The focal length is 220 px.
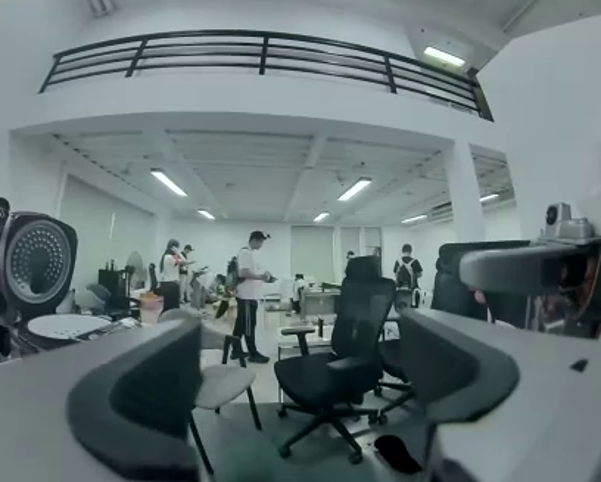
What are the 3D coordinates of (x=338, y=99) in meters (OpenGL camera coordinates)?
(0.355, 1.305, -1.795)

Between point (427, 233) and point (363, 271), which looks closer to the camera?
point (363, 271)

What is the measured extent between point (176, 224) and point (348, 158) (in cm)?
521.6

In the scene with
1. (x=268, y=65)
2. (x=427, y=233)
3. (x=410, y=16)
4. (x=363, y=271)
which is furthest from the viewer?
(x=427, y=233)

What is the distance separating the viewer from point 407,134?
6.422 feet

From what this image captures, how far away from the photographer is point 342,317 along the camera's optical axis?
1576 mm

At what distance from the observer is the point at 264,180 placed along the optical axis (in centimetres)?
393.5

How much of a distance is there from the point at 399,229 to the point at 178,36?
20.800 ft

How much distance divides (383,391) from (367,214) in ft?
15.698

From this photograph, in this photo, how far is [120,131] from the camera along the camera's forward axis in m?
2.155

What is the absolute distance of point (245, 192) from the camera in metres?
4.628

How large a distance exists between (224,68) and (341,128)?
1434 millimetres

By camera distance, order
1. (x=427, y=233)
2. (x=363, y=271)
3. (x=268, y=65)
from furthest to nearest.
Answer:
(x=427, y=233) > (x=268, y=65) > (x=363, y=271)

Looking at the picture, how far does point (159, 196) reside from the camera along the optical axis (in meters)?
5.137

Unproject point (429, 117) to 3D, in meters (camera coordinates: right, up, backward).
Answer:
(1.383, 1.270, -1.933)

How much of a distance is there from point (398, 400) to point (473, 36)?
212.84 inches

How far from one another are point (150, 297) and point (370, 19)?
7.300 m

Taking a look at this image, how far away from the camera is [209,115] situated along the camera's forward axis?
1691mm

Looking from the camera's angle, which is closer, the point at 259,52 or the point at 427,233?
the point at 259,52

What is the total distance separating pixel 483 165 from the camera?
2856 mm

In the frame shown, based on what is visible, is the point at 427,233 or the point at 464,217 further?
the point at 427,233

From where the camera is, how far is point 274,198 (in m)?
4.989

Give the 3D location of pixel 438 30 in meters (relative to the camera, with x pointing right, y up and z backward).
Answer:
(2.417, 3.507, -2.415)
